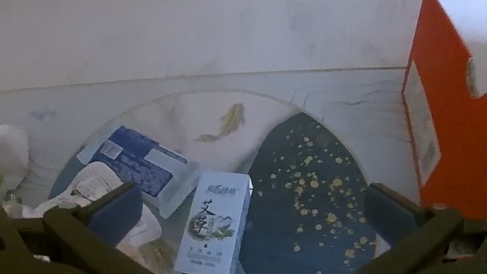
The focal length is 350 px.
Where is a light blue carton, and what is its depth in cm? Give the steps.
Position in the image: (213, 228)
Edges: (187, 219), (243, 231)
Span in pixels = sqrt((243 - 187)^2 + (231 - 219)^2) = 57 px
Physical span: about 3.3 cm
Depth = focal length * physical span / span in pixels = 350 * 3.3 / 57 = 20.3 cm
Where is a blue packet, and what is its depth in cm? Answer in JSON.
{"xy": [135, 159], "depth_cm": 25.0}
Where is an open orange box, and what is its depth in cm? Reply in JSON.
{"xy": [465, 121], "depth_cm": 16.9}
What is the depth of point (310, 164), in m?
0.26
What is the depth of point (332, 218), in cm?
22.5
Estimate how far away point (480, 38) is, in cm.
24.8
